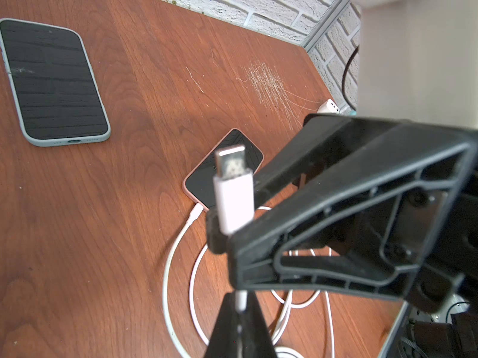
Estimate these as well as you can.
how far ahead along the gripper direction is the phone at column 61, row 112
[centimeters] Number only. 16.3
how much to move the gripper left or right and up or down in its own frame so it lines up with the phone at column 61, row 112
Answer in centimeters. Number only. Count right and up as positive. (-19.4, 5.4)
